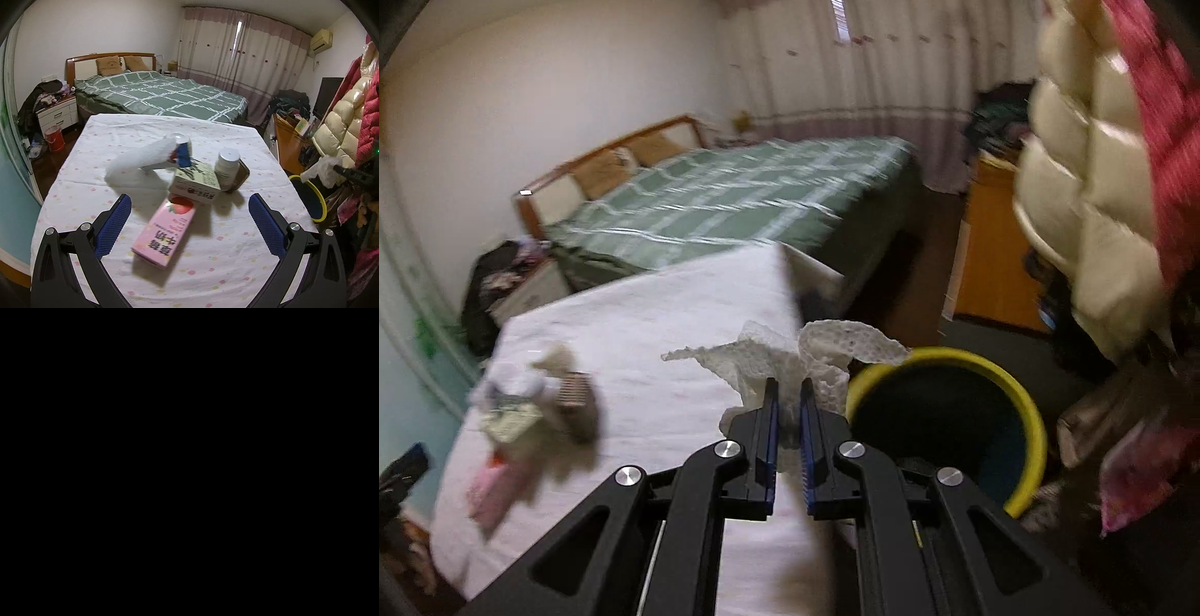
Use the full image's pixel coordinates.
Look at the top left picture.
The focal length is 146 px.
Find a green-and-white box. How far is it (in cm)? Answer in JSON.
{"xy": [196, 183], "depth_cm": 20.8}
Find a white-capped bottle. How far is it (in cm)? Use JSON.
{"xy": [227, 164], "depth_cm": 25.1}
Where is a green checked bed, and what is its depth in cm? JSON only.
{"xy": [161, 97], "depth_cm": 136.7}
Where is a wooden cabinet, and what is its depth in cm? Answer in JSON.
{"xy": [287, 144], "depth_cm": 105.7}
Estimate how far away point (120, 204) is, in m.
0.092
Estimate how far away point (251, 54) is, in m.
2.265
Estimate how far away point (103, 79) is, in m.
1.563
